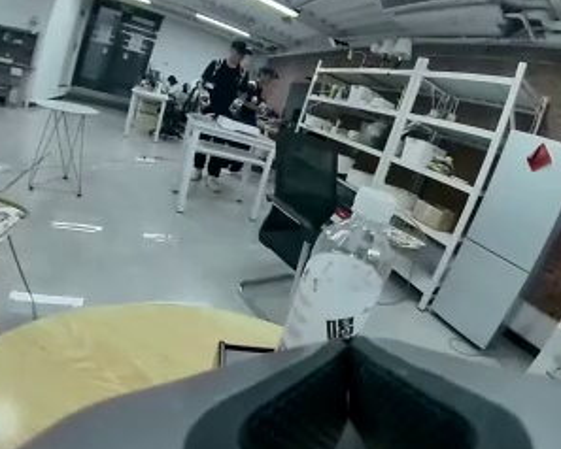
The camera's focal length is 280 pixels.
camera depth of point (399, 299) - 2.09 m
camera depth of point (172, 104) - 4.95 m
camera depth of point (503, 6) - 1.54 m
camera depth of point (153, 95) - 4.17 m
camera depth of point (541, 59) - 1.60 m
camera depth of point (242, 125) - 2.47 m
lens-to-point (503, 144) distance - 1.67 m
